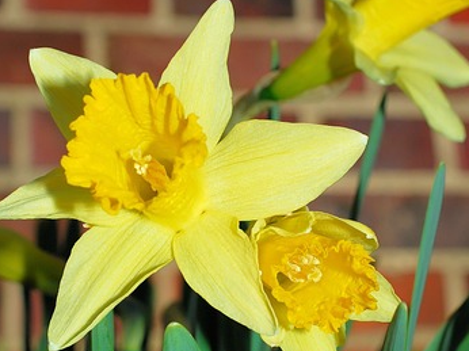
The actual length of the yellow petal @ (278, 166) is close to 45 mm.
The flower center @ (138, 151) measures 36 mm across.
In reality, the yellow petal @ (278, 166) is 26 mm wide.
